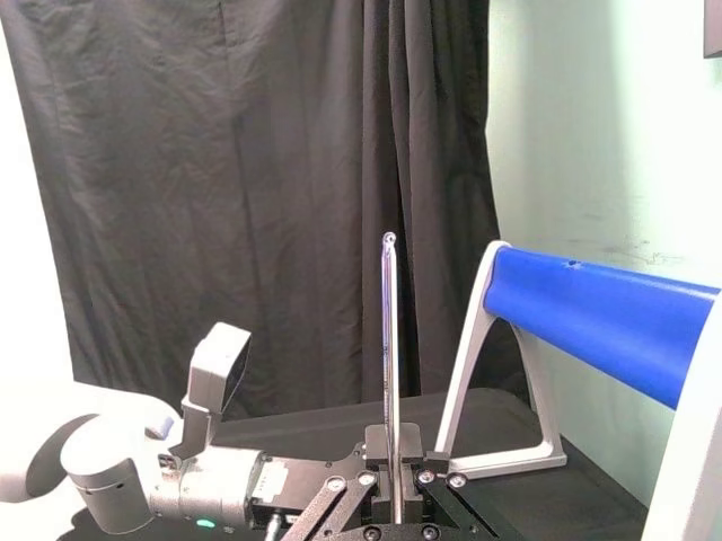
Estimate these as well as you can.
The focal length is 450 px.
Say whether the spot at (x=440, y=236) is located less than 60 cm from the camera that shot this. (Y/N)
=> N
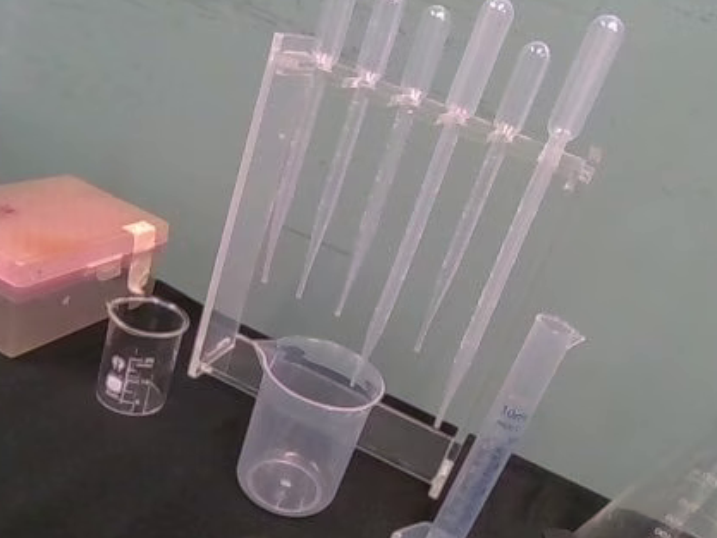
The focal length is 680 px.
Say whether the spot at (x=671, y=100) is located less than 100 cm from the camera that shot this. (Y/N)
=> Y
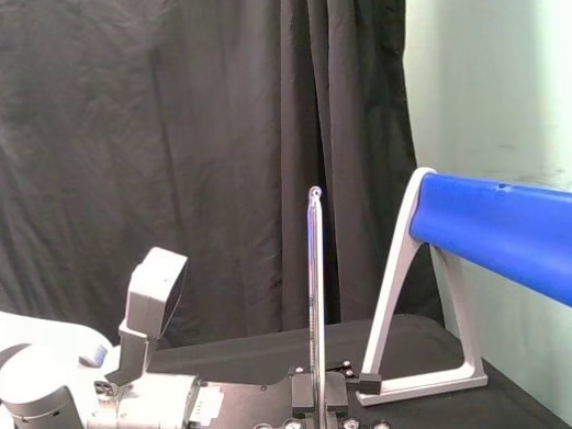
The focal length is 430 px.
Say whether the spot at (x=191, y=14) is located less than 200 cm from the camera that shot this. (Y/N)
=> Y
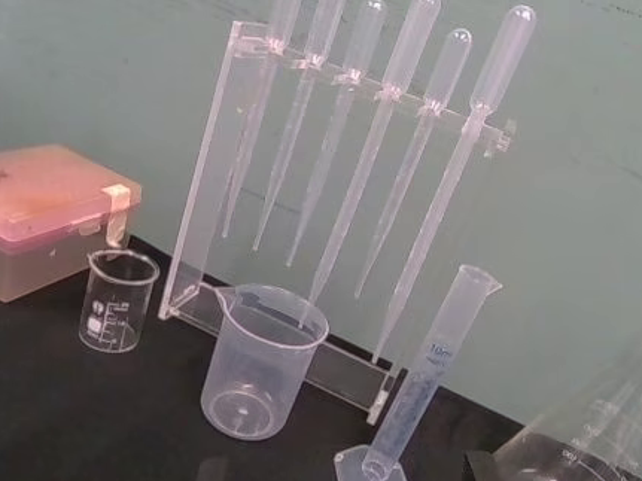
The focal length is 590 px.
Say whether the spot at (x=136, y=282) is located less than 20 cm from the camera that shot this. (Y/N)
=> N
